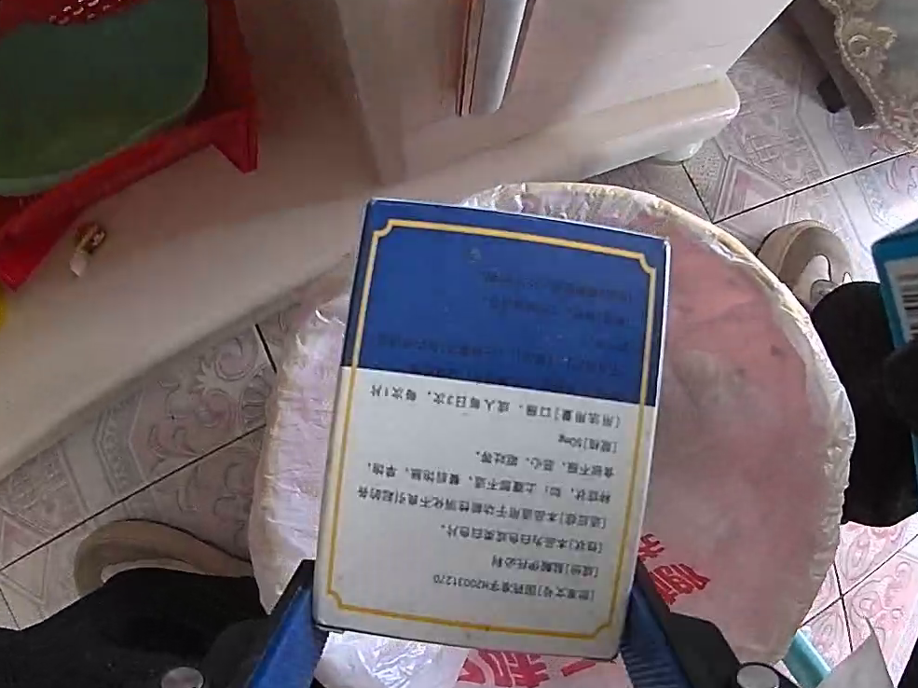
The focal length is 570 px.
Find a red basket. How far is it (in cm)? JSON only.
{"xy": [231, 52], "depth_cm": 27.5}
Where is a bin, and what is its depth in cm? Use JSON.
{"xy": [803, 448], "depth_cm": 23.2}
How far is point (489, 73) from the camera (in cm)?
21.1
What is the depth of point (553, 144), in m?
0.343
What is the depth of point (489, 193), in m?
0.203
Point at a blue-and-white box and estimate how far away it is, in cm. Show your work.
Location: (496, 420)
Endpoints: (466, 648), (518, 214)
Size in pixels = √((518 - 466)² + (648 - 214)²) = 437 px
Real size ≈ 8.2 cm
Depth = focal length × real size / size in pixels = 570 × 8.2 / 437 = 10.7 cm
